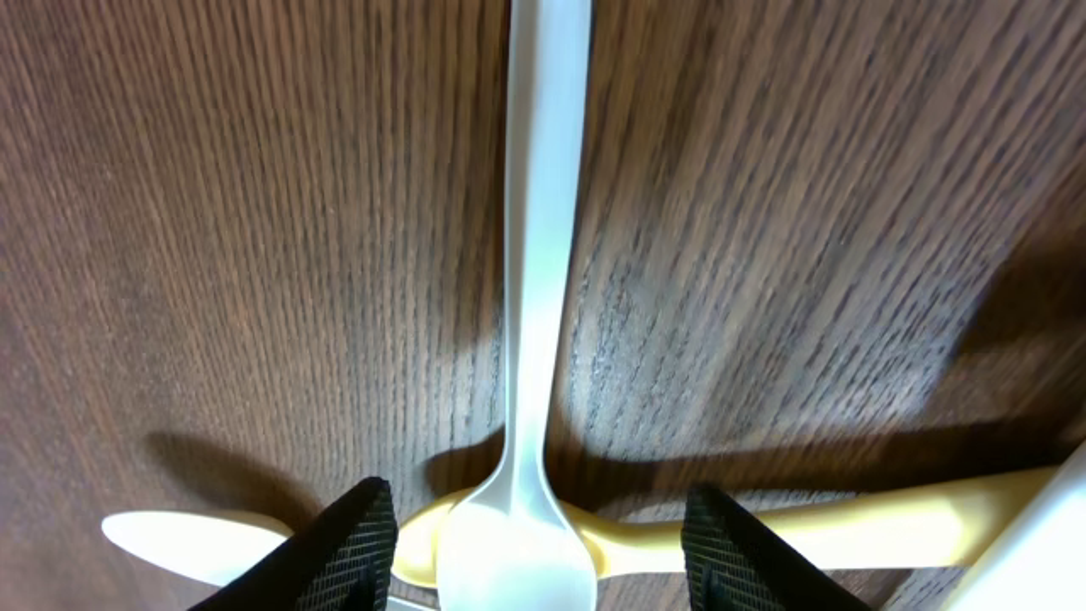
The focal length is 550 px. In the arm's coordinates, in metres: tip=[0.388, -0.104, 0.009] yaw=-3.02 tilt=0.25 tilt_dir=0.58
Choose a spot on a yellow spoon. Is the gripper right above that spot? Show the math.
Yellow spoon: pixel (934, 525)
Where the gripper would land: (554, 446)
Error right in the picture ~ 0.065 m
Error up in the picture ~ 0.001 m
Picture right, in the arm's axes = (cos(yaw), sin(yaw)) = (cos(-3.02), sin(-3.02)) = (-0.993, -0.121)
Picture up, in the arm's axes = (-sin(yaw), cos(yaw)) = (0.121, -0.993)
Move = error right * picture right + error up * picture up = 0.065 * (-0.993, -0.121) + 0.001 * (0.121, -0.993) = (-0.064, -0.009) m
Goal = tip + move = (0.388, -0.104) + (-0.064, -0.009) = (0.324, -0.113) m
Distance to move = sqrt((-0.064)**2 + (-0.009)**2) = 0.065 m
Lined up (within 0.02 m)? 0.065 >= 0.02, so no
